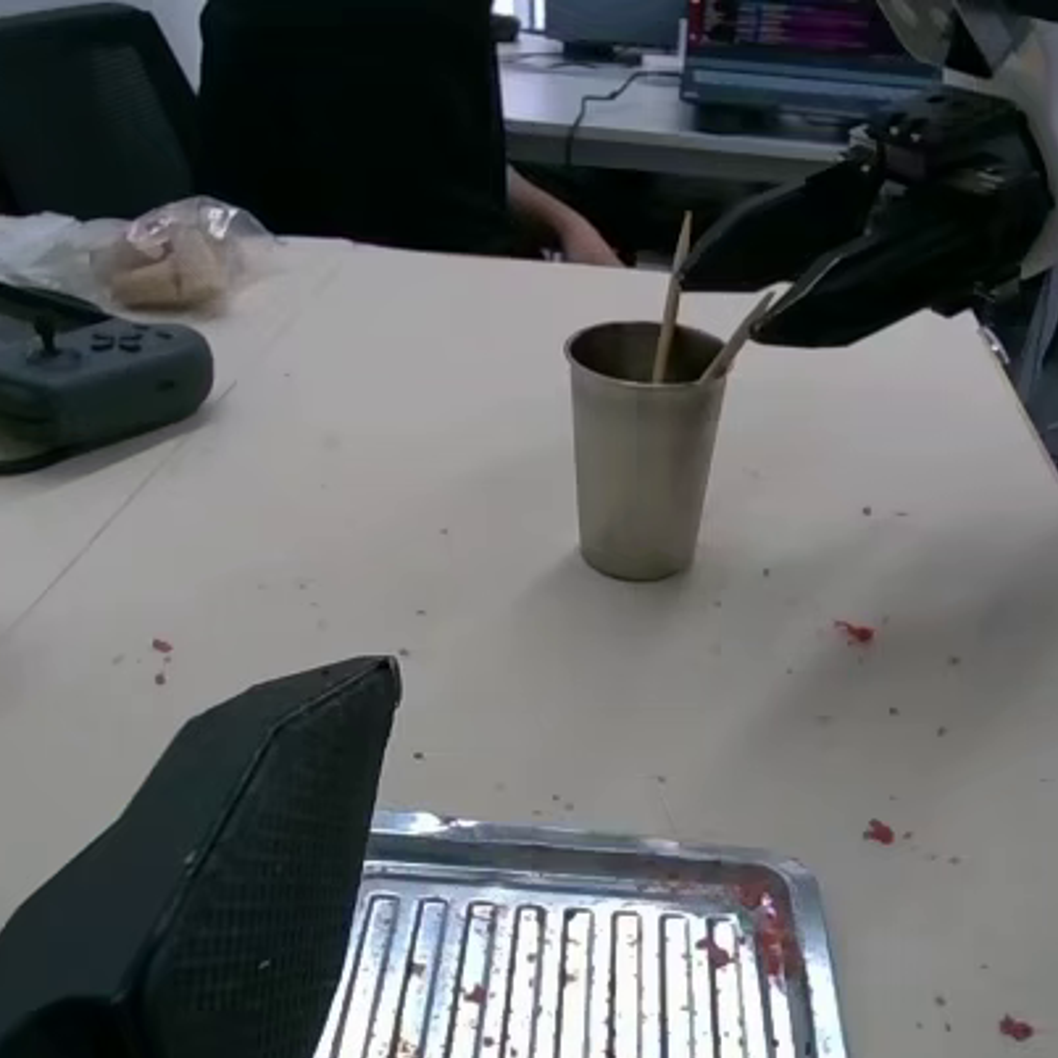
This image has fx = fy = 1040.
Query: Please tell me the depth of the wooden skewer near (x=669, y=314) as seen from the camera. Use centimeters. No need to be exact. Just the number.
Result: 36
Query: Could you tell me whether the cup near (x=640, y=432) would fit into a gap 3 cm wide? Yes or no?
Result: No.
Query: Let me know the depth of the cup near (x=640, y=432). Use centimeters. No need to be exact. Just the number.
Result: 36
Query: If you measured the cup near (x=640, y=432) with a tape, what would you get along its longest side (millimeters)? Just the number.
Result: 95
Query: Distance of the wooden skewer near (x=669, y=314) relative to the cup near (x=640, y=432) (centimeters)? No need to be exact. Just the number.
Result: 4
